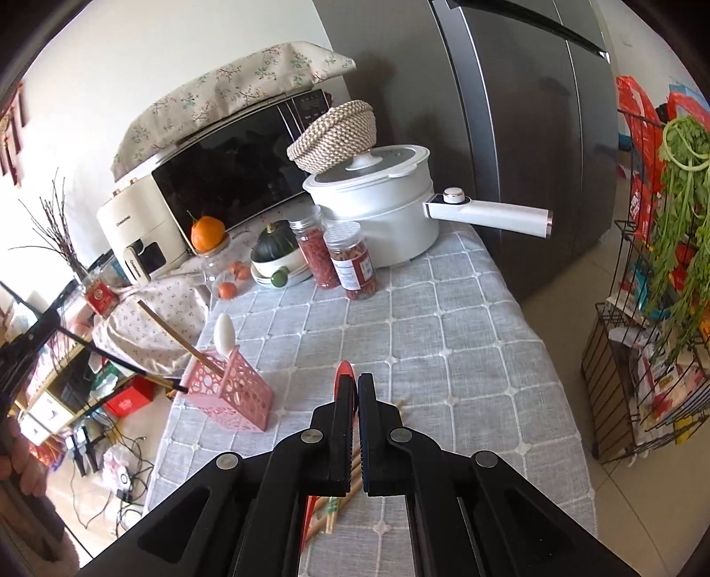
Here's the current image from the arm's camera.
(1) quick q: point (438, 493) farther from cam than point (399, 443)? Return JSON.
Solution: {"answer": false}
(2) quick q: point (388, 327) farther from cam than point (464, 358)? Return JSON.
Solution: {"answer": true}
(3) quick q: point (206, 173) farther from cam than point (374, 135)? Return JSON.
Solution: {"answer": true}
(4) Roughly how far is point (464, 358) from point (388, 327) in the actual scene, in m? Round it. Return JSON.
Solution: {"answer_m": 0.12}
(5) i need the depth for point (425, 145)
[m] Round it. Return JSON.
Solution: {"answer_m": 0.56}
